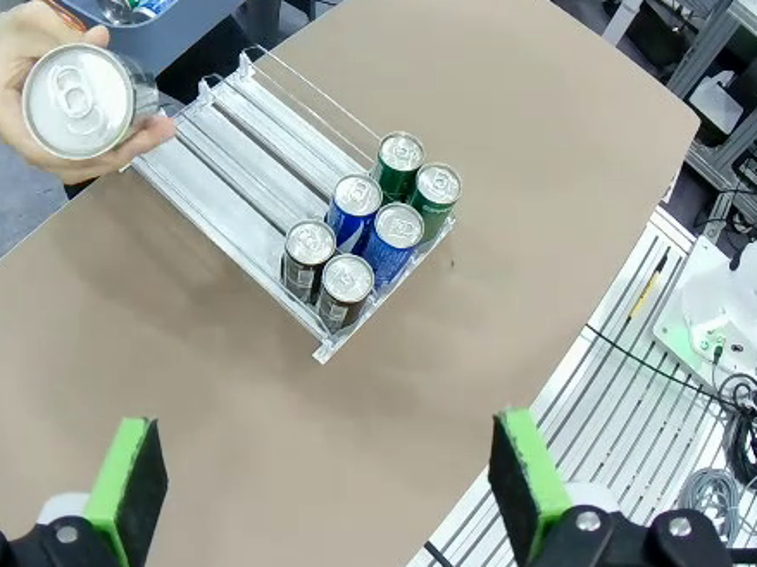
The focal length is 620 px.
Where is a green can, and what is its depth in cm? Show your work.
Location: (435, 197)
Endpoints: (413, 196), (453, 207)
Apparent size = √((453 − 413)² + (207 − 196)²) = 41 px
Physical size ≈ 4.4 cm
Depth = focal length × physical size / apparent size = 620 × 4.4 / 41 = 66.5 cm
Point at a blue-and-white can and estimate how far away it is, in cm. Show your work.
Location: (357, 197)
Endpoints: (329, 207), (374, 220)
Apparent size = √((374 − 329)² + (220 − 207)²) = 47 px
Physical size ≈ 4.8 cm
Depth = focal length × physical size / apparent size = 620 × 4.8 / 47 = 63.3 cm
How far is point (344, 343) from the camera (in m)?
0.704
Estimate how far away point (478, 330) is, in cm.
74.0
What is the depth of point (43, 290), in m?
0.696
